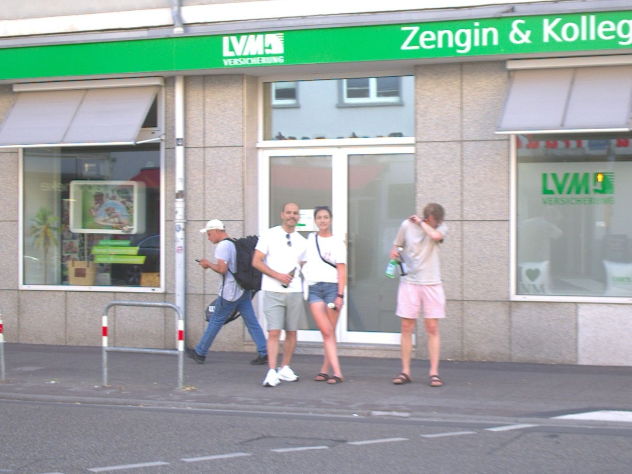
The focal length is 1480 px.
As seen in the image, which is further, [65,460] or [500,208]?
[500,208]

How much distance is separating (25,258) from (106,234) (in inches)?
42.3

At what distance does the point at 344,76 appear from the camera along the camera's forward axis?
16535 mm

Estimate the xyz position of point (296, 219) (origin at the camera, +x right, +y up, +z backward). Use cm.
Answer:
(-19, 17, -1457)

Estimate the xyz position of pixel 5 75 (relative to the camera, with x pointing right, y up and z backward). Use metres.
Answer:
(-3.87, 2.00, -18.35)

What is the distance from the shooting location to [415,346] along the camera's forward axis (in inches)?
565

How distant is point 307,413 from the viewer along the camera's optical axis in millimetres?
13145

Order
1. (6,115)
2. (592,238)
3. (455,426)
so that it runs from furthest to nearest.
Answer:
(6,115) → (592,238) → (455,426)

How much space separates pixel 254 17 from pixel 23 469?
343 inches

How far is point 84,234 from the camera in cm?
1894

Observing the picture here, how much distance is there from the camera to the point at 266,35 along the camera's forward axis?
17.3m

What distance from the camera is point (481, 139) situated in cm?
1613

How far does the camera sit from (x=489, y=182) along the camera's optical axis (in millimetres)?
16096

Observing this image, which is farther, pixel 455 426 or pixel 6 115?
pixel 6 115

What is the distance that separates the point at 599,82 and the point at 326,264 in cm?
353

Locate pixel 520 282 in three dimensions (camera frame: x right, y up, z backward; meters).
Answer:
(2.21, -0.49, -15.97)

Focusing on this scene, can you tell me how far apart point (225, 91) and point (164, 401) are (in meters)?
4.79

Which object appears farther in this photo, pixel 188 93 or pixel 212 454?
pixel 188 93

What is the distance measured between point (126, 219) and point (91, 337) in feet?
5.15

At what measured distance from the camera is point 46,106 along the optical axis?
60.6 ft

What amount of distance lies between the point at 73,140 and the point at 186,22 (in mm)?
1981

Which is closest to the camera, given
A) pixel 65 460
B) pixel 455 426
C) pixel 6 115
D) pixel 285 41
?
pixel 65 460

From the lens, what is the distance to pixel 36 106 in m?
18.6
